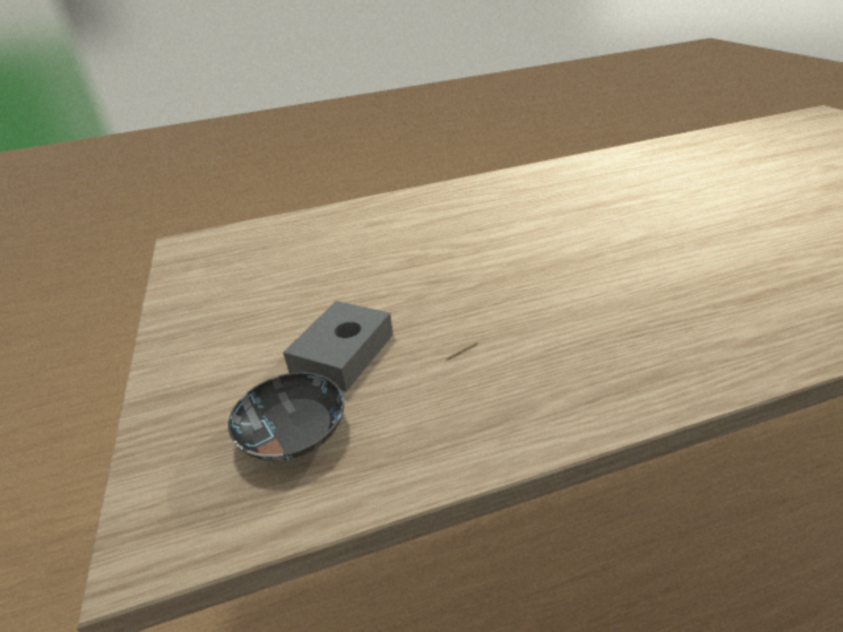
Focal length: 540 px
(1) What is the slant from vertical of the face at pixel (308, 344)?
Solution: About 90 degrees.
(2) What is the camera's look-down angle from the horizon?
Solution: About 36 degrees.
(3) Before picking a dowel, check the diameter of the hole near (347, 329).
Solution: About 0.03 metres.
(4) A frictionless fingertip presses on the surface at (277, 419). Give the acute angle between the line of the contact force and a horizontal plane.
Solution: About 90 degrees.
